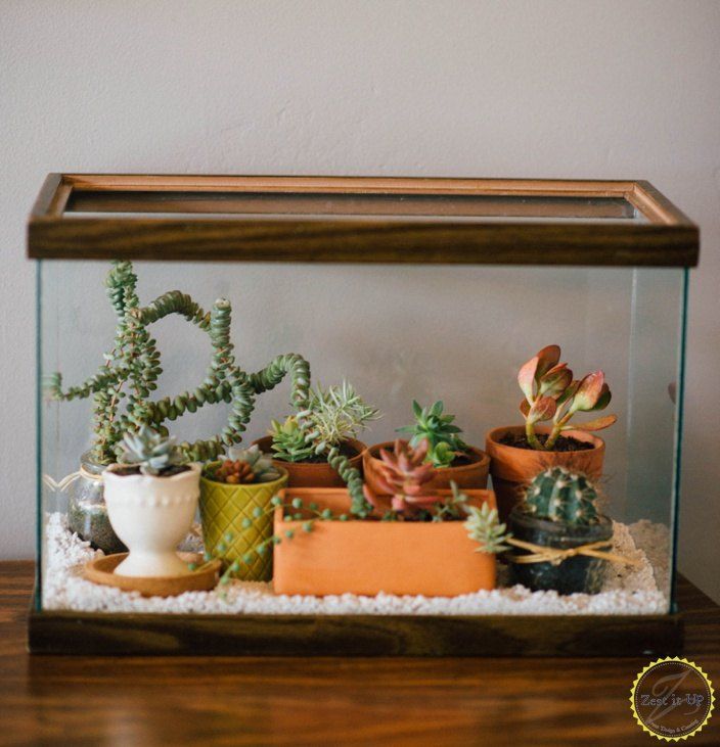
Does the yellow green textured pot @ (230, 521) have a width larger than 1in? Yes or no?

Yes

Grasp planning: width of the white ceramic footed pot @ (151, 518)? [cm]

7.5cm

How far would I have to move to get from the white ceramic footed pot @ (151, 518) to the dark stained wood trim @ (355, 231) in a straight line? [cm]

27.1cm

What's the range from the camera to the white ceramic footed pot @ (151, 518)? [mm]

1202mm

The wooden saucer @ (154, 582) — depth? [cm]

120.0cm

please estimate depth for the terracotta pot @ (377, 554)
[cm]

119.3cm

